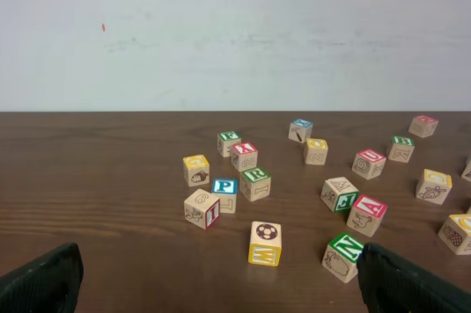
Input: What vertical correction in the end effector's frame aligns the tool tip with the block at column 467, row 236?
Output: 12.5 cm down
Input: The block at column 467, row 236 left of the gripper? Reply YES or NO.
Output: NO
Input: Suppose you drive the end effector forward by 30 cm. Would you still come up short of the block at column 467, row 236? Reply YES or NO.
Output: NO
